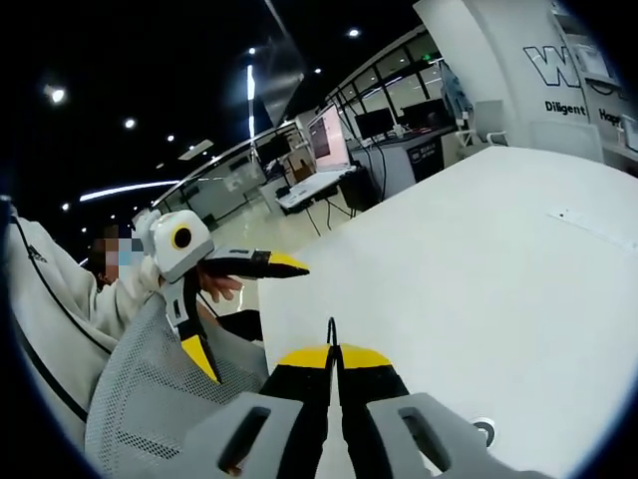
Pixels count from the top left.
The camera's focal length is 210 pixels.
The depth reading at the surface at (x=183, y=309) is 0.17 m.
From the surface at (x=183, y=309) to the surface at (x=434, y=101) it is 3.40 m.
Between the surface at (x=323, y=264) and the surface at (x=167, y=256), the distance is 0.32 m.
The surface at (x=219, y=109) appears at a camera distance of 2.97 m.
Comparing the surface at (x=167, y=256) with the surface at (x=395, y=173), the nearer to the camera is the surface at (x=167, y=256).
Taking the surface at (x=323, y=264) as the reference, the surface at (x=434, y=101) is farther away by 1.79 m.
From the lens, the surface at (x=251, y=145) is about 4.94 m away.
